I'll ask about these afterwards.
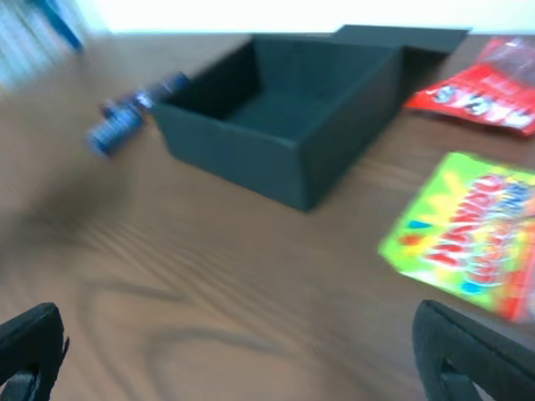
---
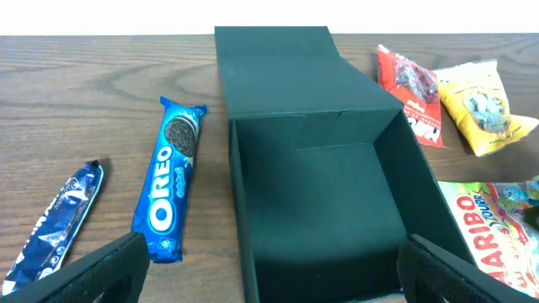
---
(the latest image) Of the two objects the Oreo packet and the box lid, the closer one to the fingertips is the Oreo packet.
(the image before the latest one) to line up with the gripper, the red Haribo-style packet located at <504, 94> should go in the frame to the left.
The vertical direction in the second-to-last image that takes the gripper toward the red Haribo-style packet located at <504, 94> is up.
